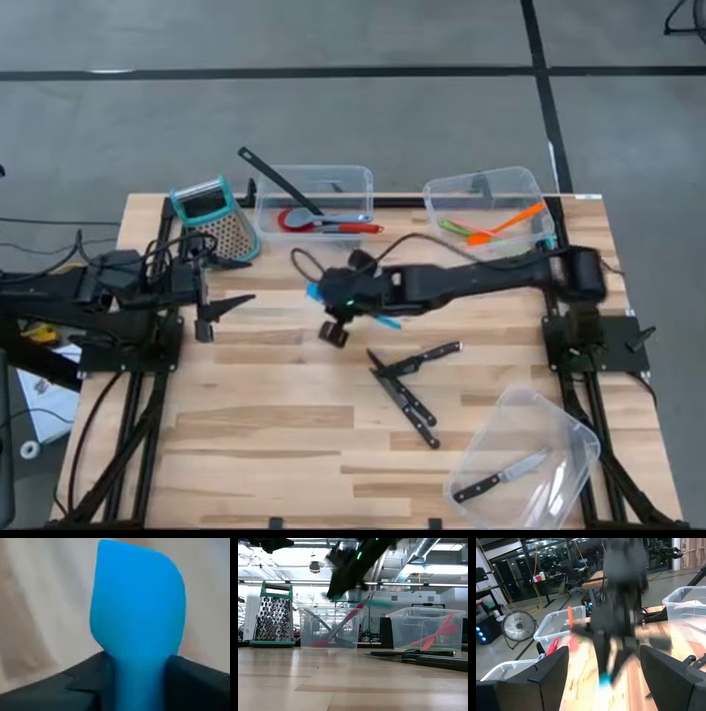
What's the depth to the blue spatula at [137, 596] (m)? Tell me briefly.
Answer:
I'd estimate 0.096 m.
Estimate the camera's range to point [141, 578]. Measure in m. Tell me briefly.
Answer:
Looks like 0.096 m.
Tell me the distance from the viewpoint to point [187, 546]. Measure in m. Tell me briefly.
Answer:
Maybe 0.326 m.
